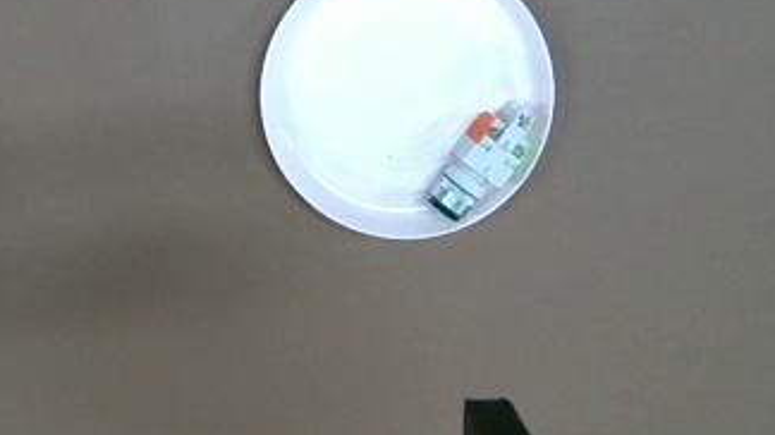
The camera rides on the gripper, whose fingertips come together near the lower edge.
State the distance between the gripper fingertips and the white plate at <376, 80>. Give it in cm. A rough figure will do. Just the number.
45
